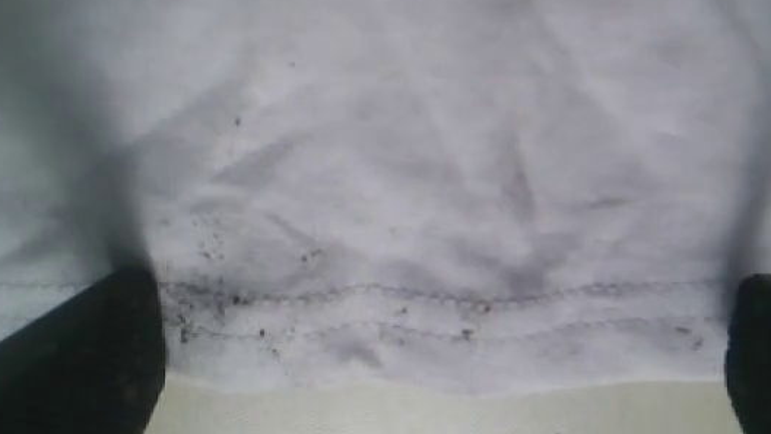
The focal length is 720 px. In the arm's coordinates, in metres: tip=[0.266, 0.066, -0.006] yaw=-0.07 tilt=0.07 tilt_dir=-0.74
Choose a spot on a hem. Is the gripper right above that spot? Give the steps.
Hem: at (449, 307)
Going straight down, the gripper lands at: (453, 312)
Error right in the picture ≈ -0.001 m
Error up in the picture ≈ 0.001 m
Picture right, in the arm's axes = (cos(yaw), sin(yaw)) = (cos(-0.07), sin(-0.07)) = (0.998, -0.070)
Picture up, in the arm's axes = (-sin(yaw), cos(yaw)) = (0.070, 0.998)
Move = error right · picture right + error up · picture up = -0.001 · (0.998, -0.070) + 0.001 · (0.070, 0.998) = (-0.001, 0.001) m
Goal = tip + move = (0.266, 0.066) + (-0.001, 0.001) = (0.265, 0.067) m
Length of the move = √((-0.001)² + 0.001²) = 0.001 m
Lined up (within 0.02 m)? 0.001 < 0.02, so yes
